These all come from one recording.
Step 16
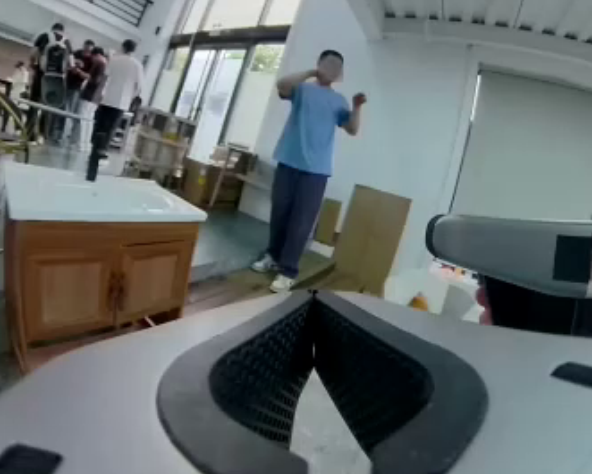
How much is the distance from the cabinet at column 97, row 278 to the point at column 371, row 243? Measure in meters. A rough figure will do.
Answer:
Roughly 2.3 meters.
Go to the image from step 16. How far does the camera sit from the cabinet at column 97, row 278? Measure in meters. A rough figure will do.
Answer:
The depth is 0.7 meters.
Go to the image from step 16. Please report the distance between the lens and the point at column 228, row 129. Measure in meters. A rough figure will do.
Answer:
Depth: 3.7 meters.
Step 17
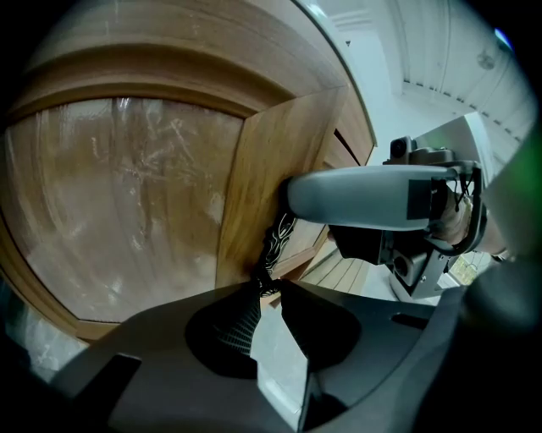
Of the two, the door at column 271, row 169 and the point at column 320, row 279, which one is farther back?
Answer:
It would be the point at column 320, row 279.
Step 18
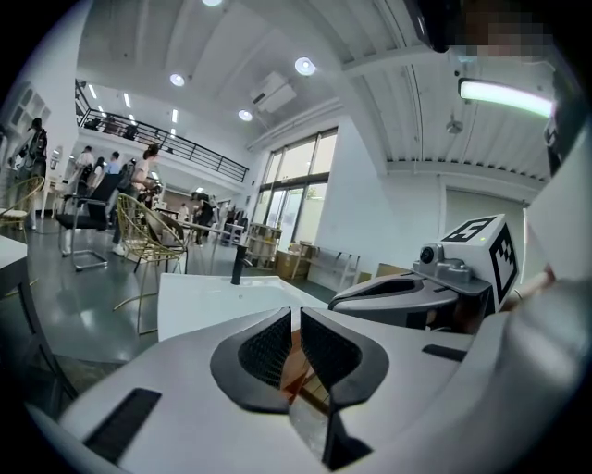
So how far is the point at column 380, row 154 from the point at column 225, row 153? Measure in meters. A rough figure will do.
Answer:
Best guess: 5.7 meters.
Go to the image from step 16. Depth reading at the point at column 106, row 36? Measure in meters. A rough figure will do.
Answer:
About 3.9 meters.
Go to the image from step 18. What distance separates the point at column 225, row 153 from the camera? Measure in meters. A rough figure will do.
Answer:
Somewhere near 4.9 meters.
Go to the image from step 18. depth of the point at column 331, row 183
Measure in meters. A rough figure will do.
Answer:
I'd estimate 3.0 meters.
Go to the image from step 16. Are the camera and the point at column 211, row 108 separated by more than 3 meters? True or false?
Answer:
True
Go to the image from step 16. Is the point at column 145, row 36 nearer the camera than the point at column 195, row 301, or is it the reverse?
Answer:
It looks like the point at column 195, row 301 is nearer.
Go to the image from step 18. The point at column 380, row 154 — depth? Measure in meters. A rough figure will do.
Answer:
About 1.7 meters from the camera.
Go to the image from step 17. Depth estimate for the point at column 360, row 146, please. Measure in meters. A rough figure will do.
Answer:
The camera is 0.2 meters from the point at column 360, row 146.
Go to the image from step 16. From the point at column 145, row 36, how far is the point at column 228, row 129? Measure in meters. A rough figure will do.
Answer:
About 3.4 meters apart.
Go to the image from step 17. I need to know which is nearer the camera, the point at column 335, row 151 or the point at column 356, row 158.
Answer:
The point at column 335, row 151 sits closer.
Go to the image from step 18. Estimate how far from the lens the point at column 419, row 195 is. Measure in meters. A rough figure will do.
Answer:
About 1.8 meters.
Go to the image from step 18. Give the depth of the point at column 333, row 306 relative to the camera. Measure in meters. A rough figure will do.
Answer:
About 0.1 meters from the camera.
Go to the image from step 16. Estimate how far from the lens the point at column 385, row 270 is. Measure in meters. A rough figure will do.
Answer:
About 2.6 meters from the camera.
